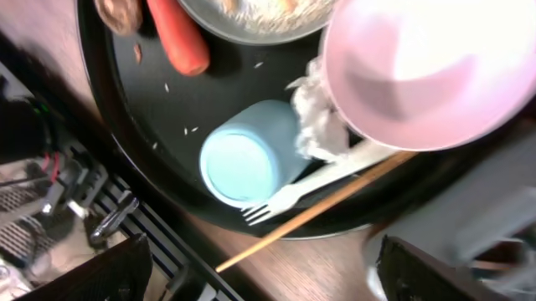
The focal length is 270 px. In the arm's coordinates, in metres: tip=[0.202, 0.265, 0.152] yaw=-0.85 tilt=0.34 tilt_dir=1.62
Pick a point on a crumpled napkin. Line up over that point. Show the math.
Crumpled napkin: at (323, 125)
Going straight down, the gripper lands at: (308, 163)
Offset right in the picture ≈ 0.011 m
Offset up in the picture ≈ 0.030 m
Picture right, in the arm's axes = (cos(yaw), sin(yaw)) = (cos(-0.85), sin(-0.85)) = (0.660, -0.751)
Picture up, in the arm's axes = (-sin(yaw), cos(yaw)) = (0.751, 0.660)
Move = offset right × picture right + offset up × picture up = 0.011 × (0.660, -0.751) + 0.030 × (0.751, 0.660) = (0.030, 0.012) m
New position = tip + move = (0.202, 0.265) + (0.030, 0.012) = (0.232, 0.277) m
Distance to move = √(0.030² + 0.012²) = 0.032 m
Lined up already (within 0.02 m)? 0.032 ≥ 0.02, so no
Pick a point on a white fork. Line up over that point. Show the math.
White fork: at (330, 173)
Going straight down, the gripper lands at: (308, 163)
Offset right in the picture ≈ 0.016 m
Offset up in the picture ≈ -0.014 m
Picture right, in the arm's axes = (cos(yaw), sin(yaw)) = (cos(-0.85), sin(-0.85)) = (0.660, -0.751)
Picture up, in the arm's axes = (-sin(yaw), cos(yaw)) = (0.751, 0.660)
Move = offset right × picture right + offset up × picture up = 0.016 × (0.660, -0.751) + (-0.014) × (0.751, 0.660) = (0.000, -0.021) m
New position = tip + move = (0.202, 0.265) + (0.000, -0.021) = (0.202, 0.244) m
Distance to move = √(0.000² + (-0.021)²) = 0.021 m
Lined up already (within 0.02 m)? 0.021 ≥ 0.02, so no
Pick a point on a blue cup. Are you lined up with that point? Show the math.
Blue cup: at (243, 163)
Going straight down, the gripper lands at: (308, 163)
Offset right in the picture ≈ -0.034 m
Offset up in the picture ≈ 0.010 m
Picture right, in the arm's axes = (cos(yaw), sin(yaw)) = (cos(-0.85), sin(-0.85)) = (0.660, -0.751)
Picture up, in the arm's axes = (-sin(yaw), cos(yaw)) = (0.751, 0.660)
Move = offset right × picture right + offset up × picture up = -0.034 × (0.660, -0.751) + 0.010 × (0.751, 0.660) = (-0.015, 0.032) m
New position = tip + move = (0.202, 0.265) + (-0.015, 0.032) = (0.187, 0.297) m
Distance to move = √((-0.015)² + 0.032²) = 0.035 m
Lined up (within 0.02 m)? 0.035 ≥ 0.02, so no
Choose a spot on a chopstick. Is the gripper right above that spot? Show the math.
Chopstick: at (326, 208)
Going straight down, the gripper lands at: (308, 163)
Offset right in the picture ≈ 0.013 m
Offset up in the picture ≈ -0.050 m
Picture right, in the arm's axes = (cos(yaw), sin(yaw)) = (cos(-0.85), sin(-0.85)) = (0.660, -0.751)
Picture up, in the arm's axes = (-sin(yaw), cos(yaw)) = (0.751, 0.660)
Move = offset right × picture right + offset up × picture up = 0.013 × (0.660, -0.751) + (-0.050) × (0.751, 0.660) = (-0.029, -0.043) m
New position = tip + move = (0.202, 0.265) + (-0.029, -0.043) = (0.173, 0.222) m
Distance to move = √((-0.029)² + (-0.043)²) = 0.052 m
Lined up (within 0.02 m)? 0.052 ≥ 0.02, so no
